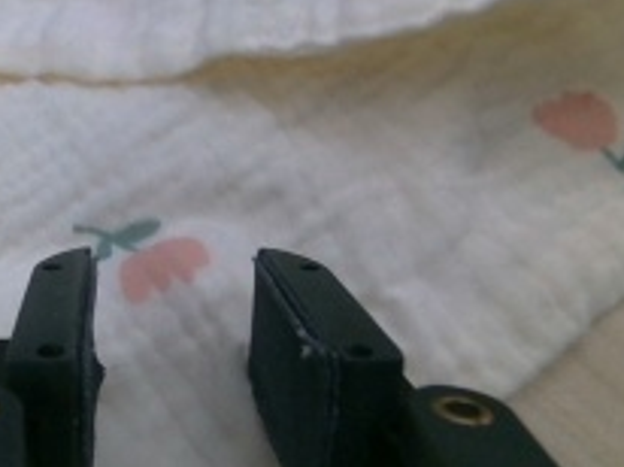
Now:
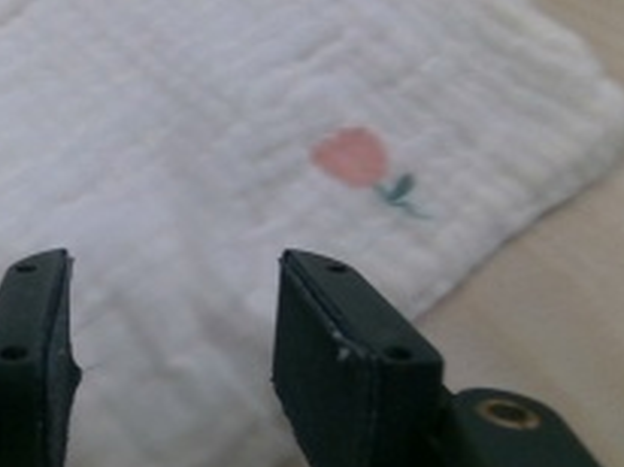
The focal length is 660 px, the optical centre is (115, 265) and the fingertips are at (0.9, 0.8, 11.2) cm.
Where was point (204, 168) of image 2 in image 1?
[421, 115]
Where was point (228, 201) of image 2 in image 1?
[445, 149]
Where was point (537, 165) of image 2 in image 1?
out of view
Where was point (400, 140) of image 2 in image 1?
out of view
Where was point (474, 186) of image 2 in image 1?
out of view
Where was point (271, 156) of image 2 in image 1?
[492, 110]
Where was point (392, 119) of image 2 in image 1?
out of view
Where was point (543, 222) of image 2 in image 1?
out of view
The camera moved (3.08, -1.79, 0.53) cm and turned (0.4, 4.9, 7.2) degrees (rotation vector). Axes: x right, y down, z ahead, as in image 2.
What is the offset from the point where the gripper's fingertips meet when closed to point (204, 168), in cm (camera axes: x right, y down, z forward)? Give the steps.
Same point in image 1: (421, 115)
Lens distortion: small
Corrected for the turn = (421, 115) rotated by (-0.4, -4.9, -7.2) degrees = (335, 92)
Parallax in x = 335 - 204 = 131 px
Pixels from centre = 335 - 115 = 220 px
Depth = (focal length × move right - pixels from centre × move ahead) / parallax = (660 × 3.08 - 220 × 0.53) / 131 = (2032.8 - 116.6) / 131 = 1916.2 / 131 = 14.6 cm
Right of the camera = (x - centre x) × depth / focal length = (204 - 115) × 14.6 / 660 = 2.0 cm
Down from the camera = (y - centre y) × depth / focal length = (168 - 265) × 14.6 / 660 = -2.1 cm
From the fingertips = (right, down, depth) - fingertips = (2.0, -2.1, 14.6) - (0.9, 0.8, 11.2) = (1.1, -2.9, 3.4) cm
If I closed now, would that point be between the fingertips? no
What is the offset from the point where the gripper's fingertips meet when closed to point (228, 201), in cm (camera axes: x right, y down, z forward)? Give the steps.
Same point in image 1: (445, 149)
Lens distortion: small
Corrected for the turn = (445, 149) rotated by (-0.4, -4.9, -7.2) degrees = (361, 122)
Parallax in x = 361 - 228 = 133 px
Pixels from centre = 361 - 115 = 246 px
Depth = (focal length × move right - pixels from centre × move ahead) / parallax = (660 × 3.08 - 246 × 0.53) / 133 = (2032.8 - 130.38) / 133 = 1902.42 / 133 = 14.3 cm
Right of the camera = (x - centre x) × depth / focal length = (228 - 115) × 14.3 / 660 = 2.4 cm
Down from the camera = (y - centre y) × depth / focal length = (201 - 265) × 14.3 / 660 = -1.4 cm
From the fingertips = (right, down, depth) - fingertips = (2.4, -1.4, 14.3) - (0.9, 0.8, 11.2) = (1.5, -2.2, 3.1) cm
If I closed now, would that point be between the fingertips? no
